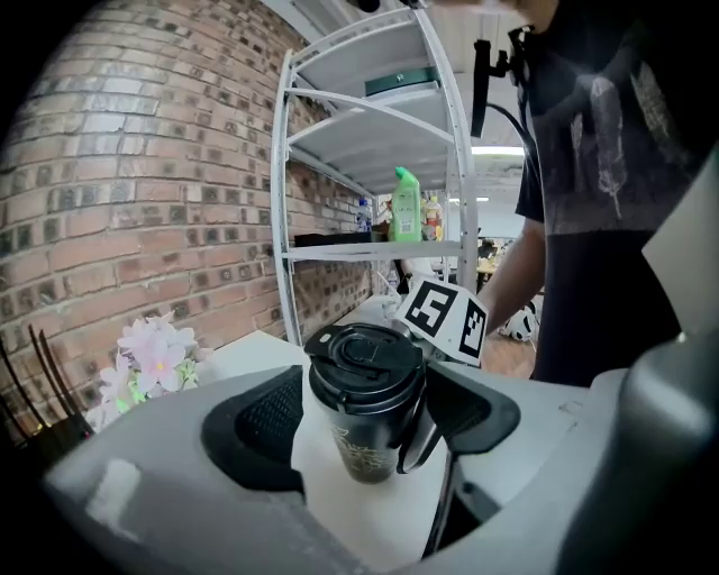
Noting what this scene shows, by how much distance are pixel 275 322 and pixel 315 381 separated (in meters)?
0.594

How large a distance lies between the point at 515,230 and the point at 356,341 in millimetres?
4495

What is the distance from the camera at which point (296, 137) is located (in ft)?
1.540

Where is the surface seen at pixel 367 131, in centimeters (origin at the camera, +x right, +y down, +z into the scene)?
(2.5, -51.7, 46.0)

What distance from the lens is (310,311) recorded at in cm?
78.7

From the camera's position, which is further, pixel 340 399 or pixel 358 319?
pixel 358 319

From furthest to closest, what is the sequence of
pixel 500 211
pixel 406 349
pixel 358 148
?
pixel 500 211 → pixel 358 148 → pixel 406 349

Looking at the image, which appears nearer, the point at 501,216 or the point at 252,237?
the point at 252,237

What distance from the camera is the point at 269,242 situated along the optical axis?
0.562m

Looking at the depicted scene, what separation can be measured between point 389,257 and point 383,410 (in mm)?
339

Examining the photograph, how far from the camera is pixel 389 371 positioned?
97mm

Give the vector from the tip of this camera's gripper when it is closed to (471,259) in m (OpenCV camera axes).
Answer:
(0.221, -0.104, 0.204)

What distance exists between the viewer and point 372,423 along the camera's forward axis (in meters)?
0.089

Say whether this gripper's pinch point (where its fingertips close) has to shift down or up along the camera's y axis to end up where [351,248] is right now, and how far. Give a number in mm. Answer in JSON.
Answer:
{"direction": "up", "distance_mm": 156}

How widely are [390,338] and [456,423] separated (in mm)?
73

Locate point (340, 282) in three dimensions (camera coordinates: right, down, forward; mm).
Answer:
(-117, -13, 1011)

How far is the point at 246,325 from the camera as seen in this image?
50.0 cm

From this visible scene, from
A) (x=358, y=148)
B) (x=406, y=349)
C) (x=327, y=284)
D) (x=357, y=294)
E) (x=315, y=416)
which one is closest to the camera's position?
(x=406, y=349)

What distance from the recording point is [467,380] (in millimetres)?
57

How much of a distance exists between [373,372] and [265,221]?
62.3 cm

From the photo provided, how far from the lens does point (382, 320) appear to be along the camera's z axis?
2.995 ft

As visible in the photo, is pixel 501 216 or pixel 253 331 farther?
pixel 501 216

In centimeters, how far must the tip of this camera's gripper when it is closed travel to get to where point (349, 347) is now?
1.9

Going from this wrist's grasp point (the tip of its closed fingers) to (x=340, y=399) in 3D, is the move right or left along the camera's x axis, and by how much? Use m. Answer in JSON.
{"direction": "left", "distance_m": 0.019}

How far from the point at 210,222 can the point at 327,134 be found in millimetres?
473

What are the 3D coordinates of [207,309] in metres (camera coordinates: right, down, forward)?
(-0.433, 0.070, 0.383)

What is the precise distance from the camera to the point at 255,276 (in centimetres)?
52.5
